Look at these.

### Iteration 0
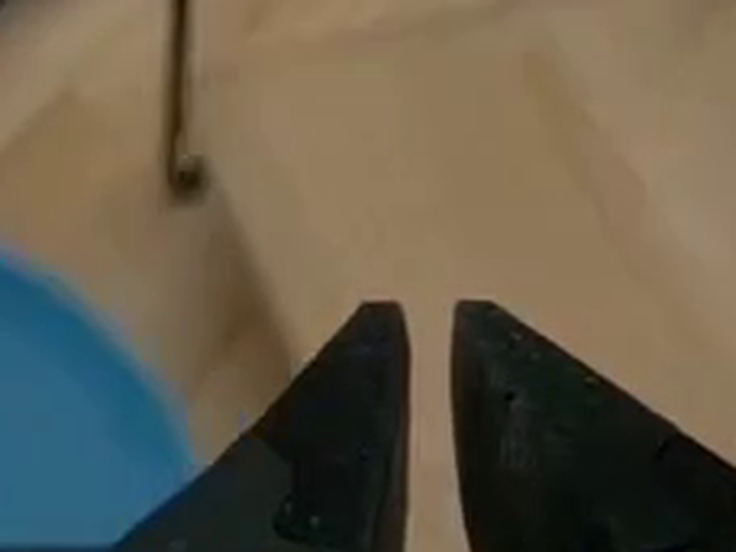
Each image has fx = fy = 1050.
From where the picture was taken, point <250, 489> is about 6.8 cm away.
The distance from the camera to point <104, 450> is 25.5 cm.
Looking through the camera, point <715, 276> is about 28.1 cm away.

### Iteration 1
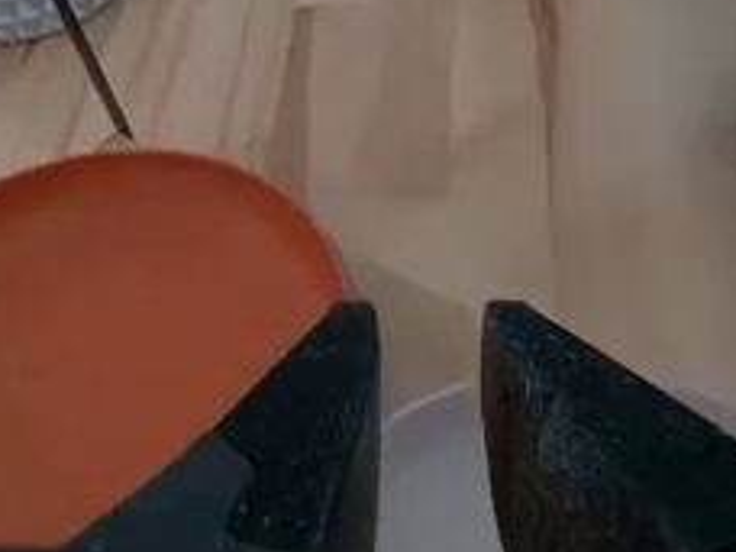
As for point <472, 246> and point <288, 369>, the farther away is point <472, 246>.
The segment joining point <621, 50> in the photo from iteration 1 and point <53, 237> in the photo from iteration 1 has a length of 30.8 cm.
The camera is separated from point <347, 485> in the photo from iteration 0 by 6.8 cm.
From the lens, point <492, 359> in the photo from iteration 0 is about 9.1 cm away.
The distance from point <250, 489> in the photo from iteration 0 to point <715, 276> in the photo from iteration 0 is 23.6 cm.
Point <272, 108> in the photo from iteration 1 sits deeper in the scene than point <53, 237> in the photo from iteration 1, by 15.3 cm.
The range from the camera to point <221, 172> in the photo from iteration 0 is 26.4 cm.
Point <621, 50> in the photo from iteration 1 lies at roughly 54.3 cm from the camera.
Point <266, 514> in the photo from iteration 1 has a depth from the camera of 6.5 cm.
